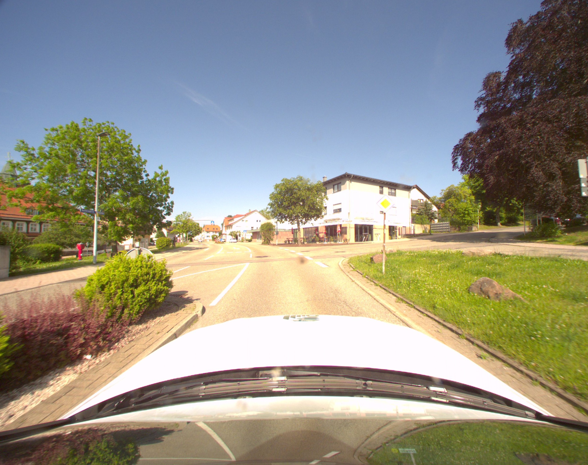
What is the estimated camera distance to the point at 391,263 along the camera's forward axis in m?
8.43

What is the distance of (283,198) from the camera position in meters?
25.3

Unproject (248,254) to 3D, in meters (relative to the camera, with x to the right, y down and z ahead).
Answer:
(-4.05, 1.90, 18.01)

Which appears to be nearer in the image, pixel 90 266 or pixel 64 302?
pixel 64 302

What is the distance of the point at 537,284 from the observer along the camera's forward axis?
4473mm

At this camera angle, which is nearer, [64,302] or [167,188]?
[64,302]

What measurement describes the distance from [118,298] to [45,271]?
10.9m

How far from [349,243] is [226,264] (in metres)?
16.1

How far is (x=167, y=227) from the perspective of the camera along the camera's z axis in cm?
2340

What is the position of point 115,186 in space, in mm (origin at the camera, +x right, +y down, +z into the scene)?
(-15319, -3691, 18466)

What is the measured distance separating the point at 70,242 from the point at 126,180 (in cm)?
4478

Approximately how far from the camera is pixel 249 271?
946 centimetres

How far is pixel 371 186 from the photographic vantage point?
31.3m

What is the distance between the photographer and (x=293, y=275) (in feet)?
27.1

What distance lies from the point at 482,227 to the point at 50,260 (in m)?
53.9

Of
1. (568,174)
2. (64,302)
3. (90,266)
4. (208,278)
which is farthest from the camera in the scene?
(568,174)

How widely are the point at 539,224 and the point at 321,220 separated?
22.9m

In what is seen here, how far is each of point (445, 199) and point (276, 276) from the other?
40.8 m

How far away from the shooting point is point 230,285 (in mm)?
6790

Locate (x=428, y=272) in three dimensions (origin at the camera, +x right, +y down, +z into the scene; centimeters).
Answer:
(399, 123, 671)

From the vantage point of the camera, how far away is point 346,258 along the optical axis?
41.1 feet

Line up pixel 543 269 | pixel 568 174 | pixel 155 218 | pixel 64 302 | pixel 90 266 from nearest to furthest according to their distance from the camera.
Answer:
pixel 64 302
pixel 543 269
pixel 90 266
pixel 568 174
pixel 155 218

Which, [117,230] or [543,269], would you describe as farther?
[117,230]
